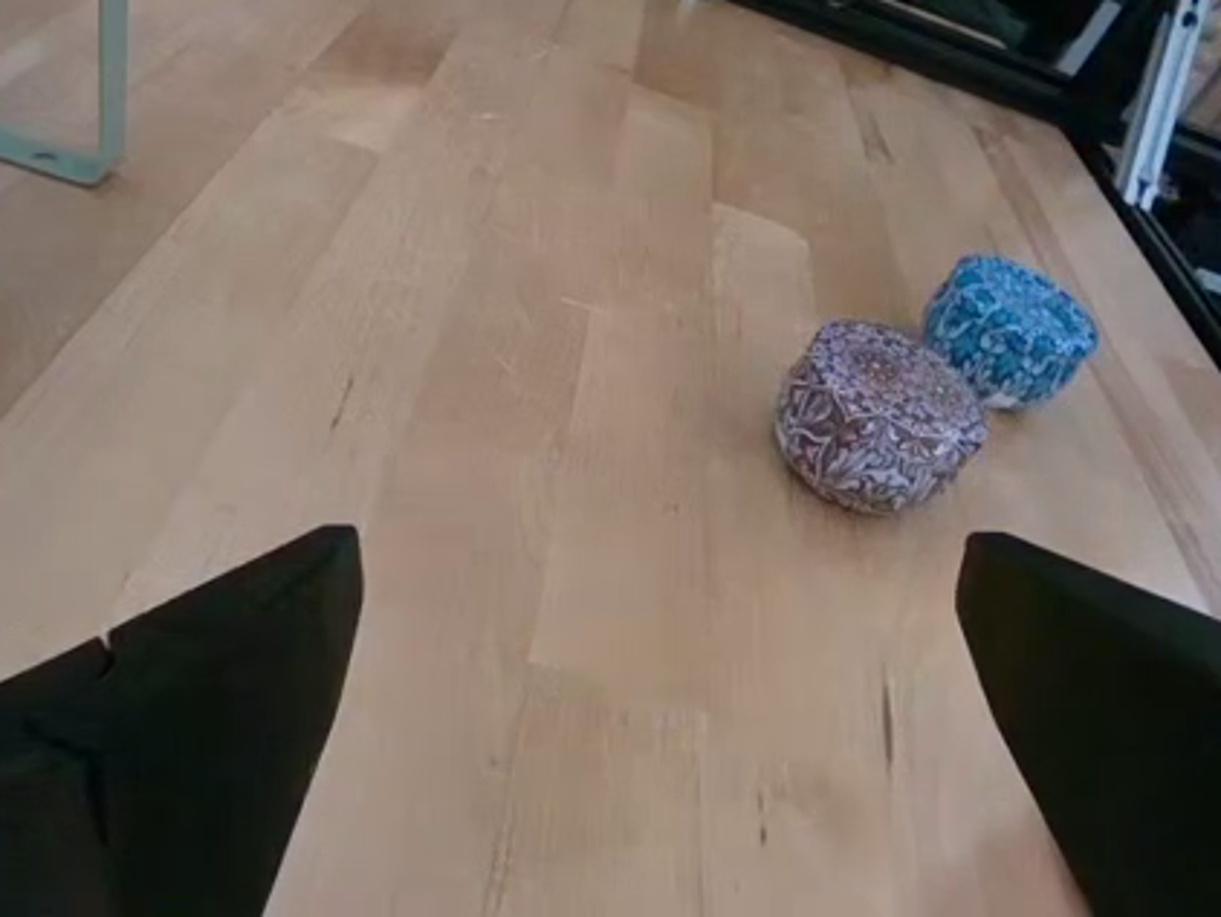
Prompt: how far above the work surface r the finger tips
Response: I'd estimate 5 in.

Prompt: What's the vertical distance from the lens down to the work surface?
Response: It's 8 in up.

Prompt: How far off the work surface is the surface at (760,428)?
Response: It's 0 in up.

